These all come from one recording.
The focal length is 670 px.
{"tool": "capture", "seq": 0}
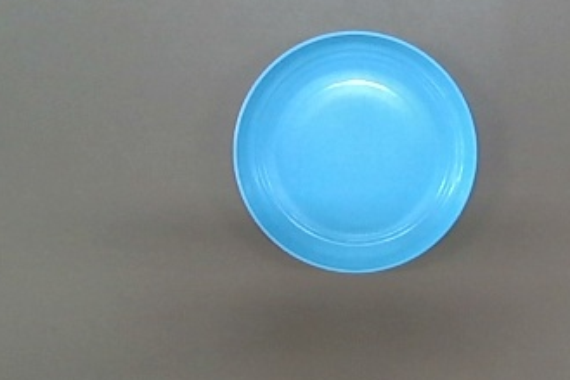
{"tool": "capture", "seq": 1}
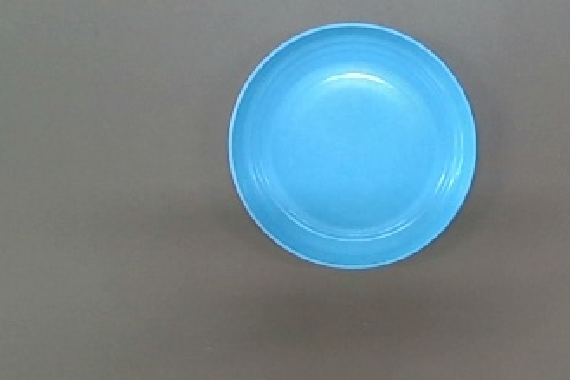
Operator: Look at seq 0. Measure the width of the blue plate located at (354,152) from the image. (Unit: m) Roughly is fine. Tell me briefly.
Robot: About 0.20 metres, judging by the image.
